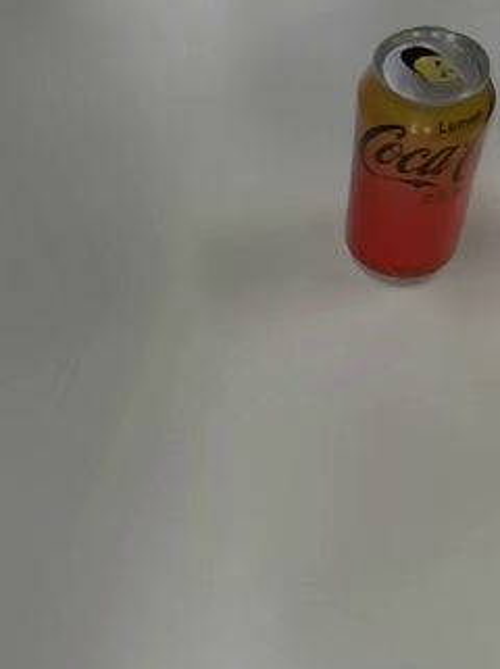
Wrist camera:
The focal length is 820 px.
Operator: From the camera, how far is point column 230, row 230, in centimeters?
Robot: 49.7
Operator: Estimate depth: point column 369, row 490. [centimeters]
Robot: 39.5
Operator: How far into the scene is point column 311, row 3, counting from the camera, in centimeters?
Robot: 62.7
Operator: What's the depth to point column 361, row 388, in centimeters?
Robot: 43.1
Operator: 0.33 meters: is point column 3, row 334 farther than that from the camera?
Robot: Yes
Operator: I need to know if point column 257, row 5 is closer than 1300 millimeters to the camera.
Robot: Yes
